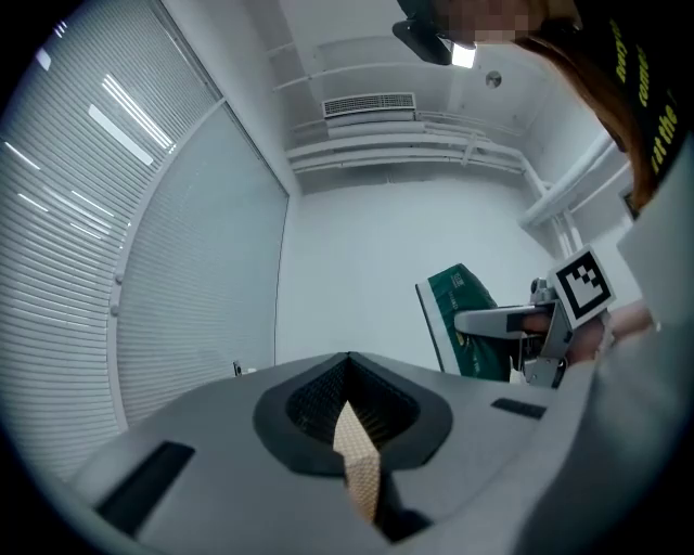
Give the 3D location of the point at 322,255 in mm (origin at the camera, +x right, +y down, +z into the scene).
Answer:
(-248, -203, 1629)

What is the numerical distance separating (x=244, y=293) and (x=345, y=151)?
1715 millimetres

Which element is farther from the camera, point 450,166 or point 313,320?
point 450,166

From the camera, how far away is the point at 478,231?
147.5 centimetres

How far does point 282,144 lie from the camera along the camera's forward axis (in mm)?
1359

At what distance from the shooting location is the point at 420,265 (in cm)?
146.1

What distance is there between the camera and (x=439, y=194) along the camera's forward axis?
167.4 centimetres

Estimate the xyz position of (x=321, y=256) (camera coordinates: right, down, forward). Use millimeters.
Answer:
(-259, -192, 1626)

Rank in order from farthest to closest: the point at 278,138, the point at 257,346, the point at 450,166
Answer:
1. the point at 450,166
2. the point at 278,138
3. the point at 257,346

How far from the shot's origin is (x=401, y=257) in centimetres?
150.9

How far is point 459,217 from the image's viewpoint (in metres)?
1.55

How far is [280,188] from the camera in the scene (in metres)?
1.42

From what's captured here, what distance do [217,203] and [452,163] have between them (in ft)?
9.01

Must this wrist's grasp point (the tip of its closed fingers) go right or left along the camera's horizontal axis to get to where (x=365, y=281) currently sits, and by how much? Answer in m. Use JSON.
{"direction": "right", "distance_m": 0.164}

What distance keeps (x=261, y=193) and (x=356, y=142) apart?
105.7 cm

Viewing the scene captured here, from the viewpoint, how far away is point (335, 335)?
4.531ft

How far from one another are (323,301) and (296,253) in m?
0.61

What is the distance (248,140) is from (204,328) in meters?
1.30

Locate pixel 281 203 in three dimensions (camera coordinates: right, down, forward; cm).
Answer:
(-63.6, -70.0, 144.7)

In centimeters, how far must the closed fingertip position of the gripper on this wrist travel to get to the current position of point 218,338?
97.6

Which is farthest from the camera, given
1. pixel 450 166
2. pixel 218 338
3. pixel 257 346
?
pixel 450 166

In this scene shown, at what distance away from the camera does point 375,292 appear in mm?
1447

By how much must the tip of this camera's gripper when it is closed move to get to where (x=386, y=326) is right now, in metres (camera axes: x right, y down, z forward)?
(0.329, 0.389, 1.234)

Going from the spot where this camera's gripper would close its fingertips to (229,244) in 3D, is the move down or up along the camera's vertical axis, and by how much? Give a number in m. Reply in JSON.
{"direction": "up", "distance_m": 0.238}

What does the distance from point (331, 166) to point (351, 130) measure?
1.464 feet

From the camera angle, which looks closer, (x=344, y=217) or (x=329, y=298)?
(x=329, y=298)
